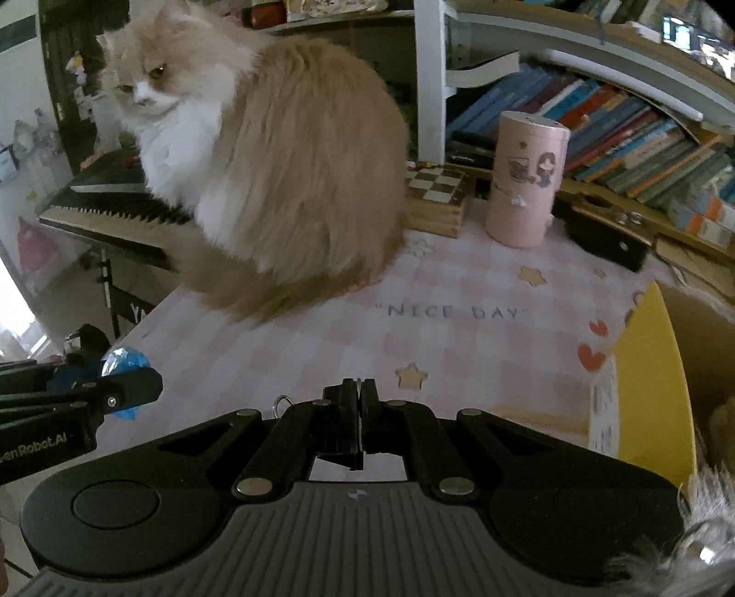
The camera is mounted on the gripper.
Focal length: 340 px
Operator: Distance between the spot at pixel x=298, y=250 and the pink cylinder seen at x=528, y=179 please
Measure in inches. Digits only.
Robot: 10.7
Operator: how far apart the black box seen at x=606, y=234 and the chessboard box seen at x=437, y=198
Measure in inches. Digits only.
Robot: 9.5
Operator: Can you tell if the spot at pixel x=314, y=166 is more than 7 in away from the camera?
Robot: yes
Operator: Along the viewing direction, how far away is the spot at pixel x=476, y=256 in inches? Digits only.
Robot: 15.5
Operator: Between the pink cylinder seen at x=528, y=179 and the spot at pixel x=99, y=167, which is nearer the lens?
Robot: pink cylinder seen at x=528, y=179
